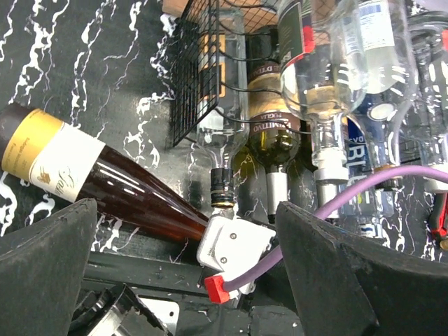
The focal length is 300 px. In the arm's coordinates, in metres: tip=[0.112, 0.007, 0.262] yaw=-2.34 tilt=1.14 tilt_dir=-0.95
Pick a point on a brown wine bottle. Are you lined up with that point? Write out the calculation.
Brown wine bottle: pixel (102, 183)
Going straight down, the gripper lands at: (113, 228)
Offset right in the image ≈ -0.025 m
Offset up in the image ≈ 0.040 m
Image right, in the arm's axes = (cos(yaw), sin(yaw)) = (cos(-2.34), sin(-2.34)) = (-0.696, -0.718)
Image up, in the arm's axes = (-sin(yaw), cos(yaw)) = (0.718, -0.696)
Move = offset right × image right + offset up × image up = -0.025 × (-0.696, -0.718) + 0.040 × (0.718, -0.696) = (0.046, -0.010) m
New position = tip + move = (0.112, 0.007) + (0.046, -0.010) = (0.158, -0.003) m
Length of the move = √(0.046² + (-0.010)²) = 0.047 m
Lined up (within 0.02 m)? 0.047 ≥ 0.02, so no
